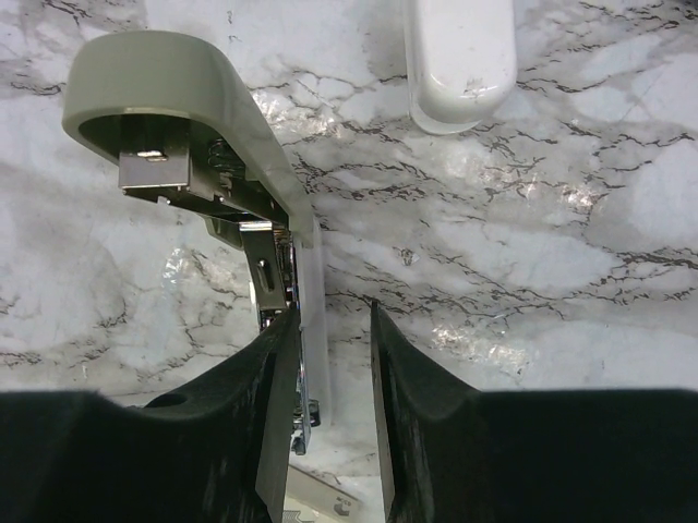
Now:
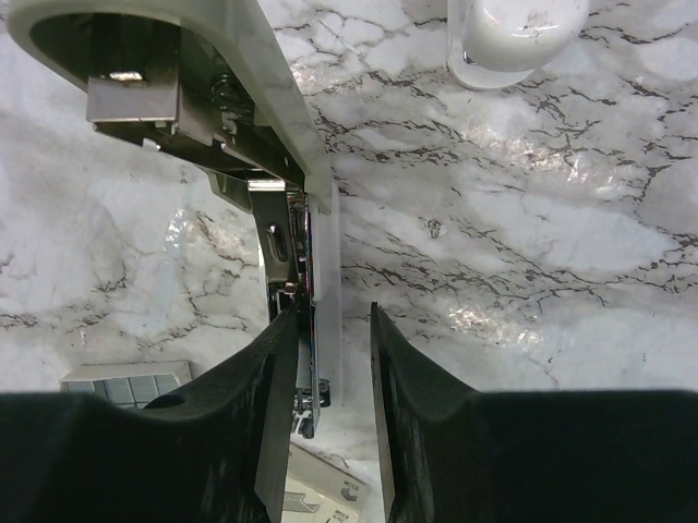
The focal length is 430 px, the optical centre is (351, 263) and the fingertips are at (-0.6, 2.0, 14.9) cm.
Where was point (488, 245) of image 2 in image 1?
[456, 270]
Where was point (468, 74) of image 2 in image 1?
[427, 123]
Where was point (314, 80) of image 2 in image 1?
[294, 130]
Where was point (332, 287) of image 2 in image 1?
[317, 313]
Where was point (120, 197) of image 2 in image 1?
[120, 239]
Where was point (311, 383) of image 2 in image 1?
[302, 404]
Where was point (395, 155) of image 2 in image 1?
[368, 193]
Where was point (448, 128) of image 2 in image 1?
[414, 167]
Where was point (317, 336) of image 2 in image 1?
[305, 358]
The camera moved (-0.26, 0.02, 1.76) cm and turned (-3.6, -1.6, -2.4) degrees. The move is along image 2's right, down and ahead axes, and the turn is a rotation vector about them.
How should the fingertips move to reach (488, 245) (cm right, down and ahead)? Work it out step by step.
Same point in image 1: (456, 270)
Lens distortion: small
Without the rotation = (456, 270) rotated by (3.6, 1.6, 2.4) degrees = (469, 248)
Parallax in x = 469 − 488 = -19 px
Pixels from centre = 469 − 351 = 118 px
Depth = (focal length × move right − pixels from centre × move ahead) / parallax = (430 × (-0.26) − 118 × 1.76) / (-19) = (-111.8 − 207.68) / (-19) = -319.48 / (-19) = 16.8 cm
Right of the camera = (x − centre x) × depth / focal length = (488 − 351) × 16.8 / 430 = 5.4 cm
Down from the camera = (y − centre y) × depth / focal length = (245 − 263) × 16.8 / 430 = -0.7 cm
From the fingertips = (right, down, depth) − fingertips = (5.4, -0.7, 16.8) − (-0.6, 2.0, 14.9) = (6.0, -2.7, 1.9) cm
Between the fingers? no
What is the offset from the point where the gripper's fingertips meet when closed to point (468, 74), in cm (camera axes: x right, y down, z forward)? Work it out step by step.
Same point in image 1: (427, 123)
Lens distortion: small, but there's too little parallax to triangulate reliably
Depth ≈ 13.9 cm
Right of the camera = (x − centre x) × depth / focal length = (468 − 351) × 13.9 / 430 = 3.8 cm
Down from the camera = (y − centre y) × depth / focal length = (74 − 263) × 13.9 / 430 = -6.1 cm
From the fingertips = (right, down, depth) − fingertips = (3.8, -6.1, 13.9) − (-0.6, 2.0, 14.9) = (4.4, -8.1, -1.0) cm
Between the fingers? no
